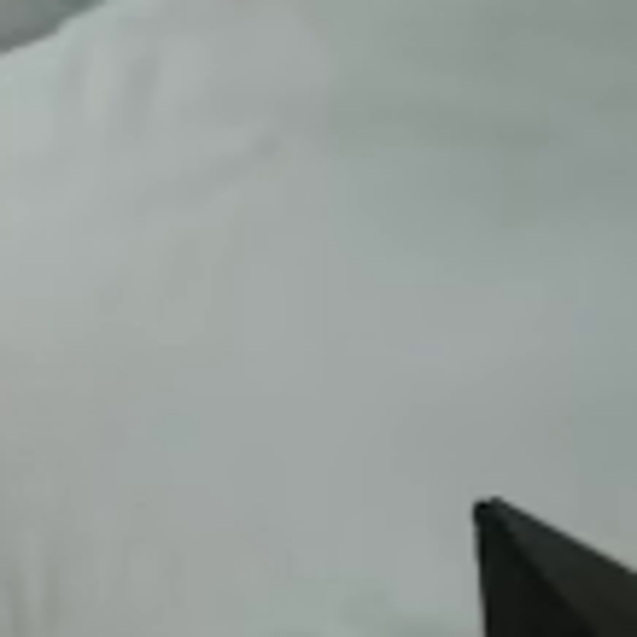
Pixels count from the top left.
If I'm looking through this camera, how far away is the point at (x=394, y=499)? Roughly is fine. 32 cm
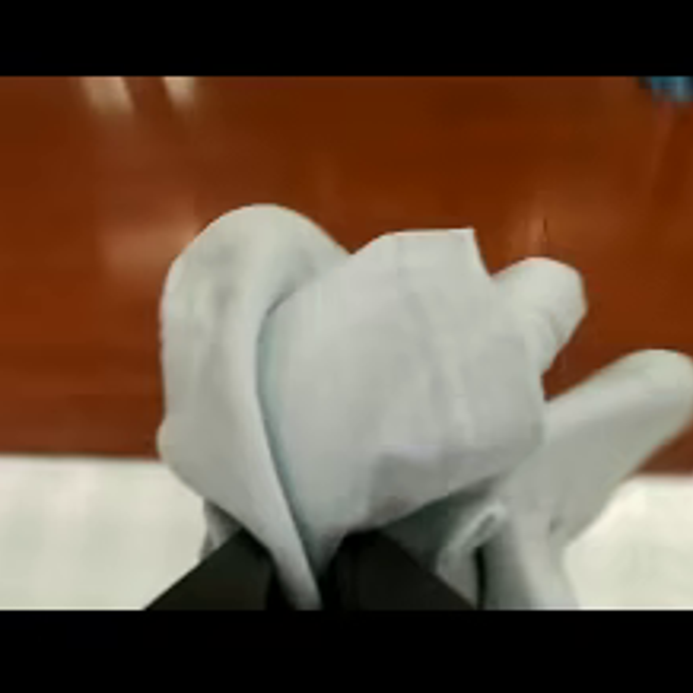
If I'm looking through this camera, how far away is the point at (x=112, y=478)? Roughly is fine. 70 cm
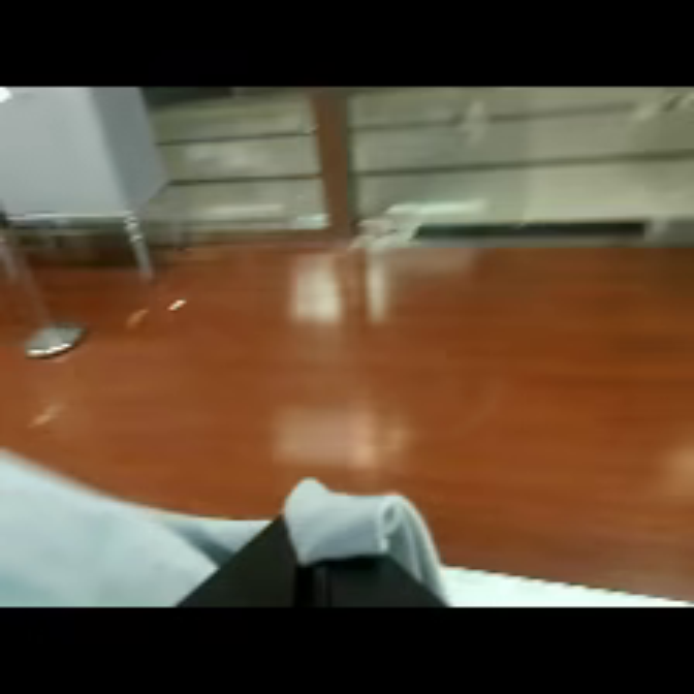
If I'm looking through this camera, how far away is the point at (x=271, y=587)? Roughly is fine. 14 cm
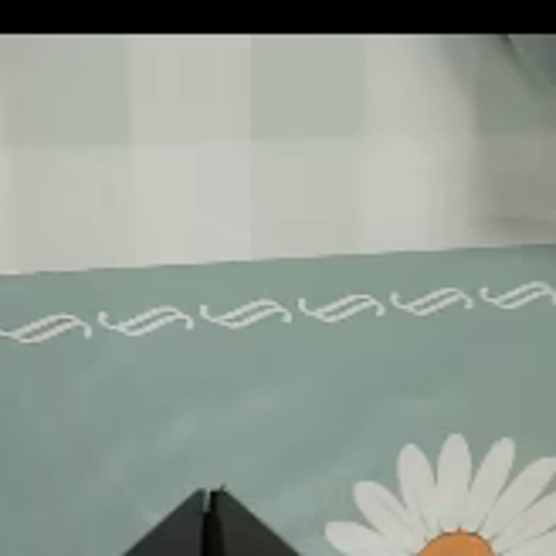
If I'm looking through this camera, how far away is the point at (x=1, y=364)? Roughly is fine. 27 cm
